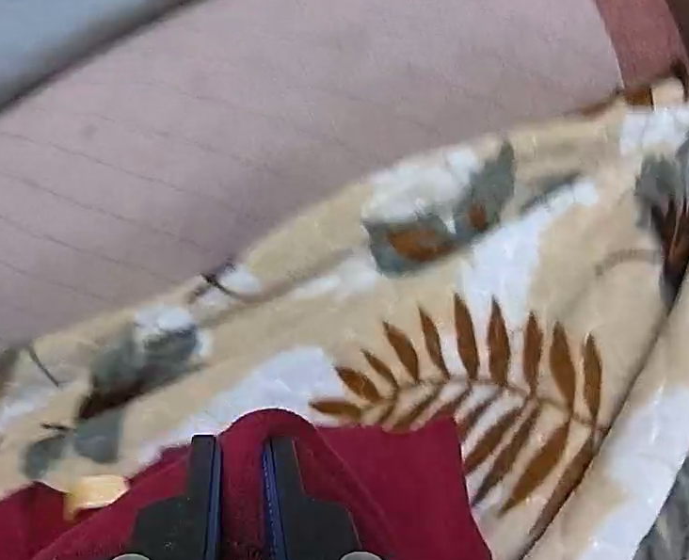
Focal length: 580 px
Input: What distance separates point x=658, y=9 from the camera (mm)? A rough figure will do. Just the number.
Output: 399
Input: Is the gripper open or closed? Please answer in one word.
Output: Open
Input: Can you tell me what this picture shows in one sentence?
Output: A gripper with dark fingers is over a dark red cloth, which lies on a beige blanket patterned with leaves and flowers beside a pale pink surface.
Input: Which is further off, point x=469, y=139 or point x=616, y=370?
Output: point x=469, y=139
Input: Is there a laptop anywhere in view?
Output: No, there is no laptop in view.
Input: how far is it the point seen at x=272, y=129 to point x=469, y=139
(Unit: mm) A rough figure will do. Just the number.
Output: 137
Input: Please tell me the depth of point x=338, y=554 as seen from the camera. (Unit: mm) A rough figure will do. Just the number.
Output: 83
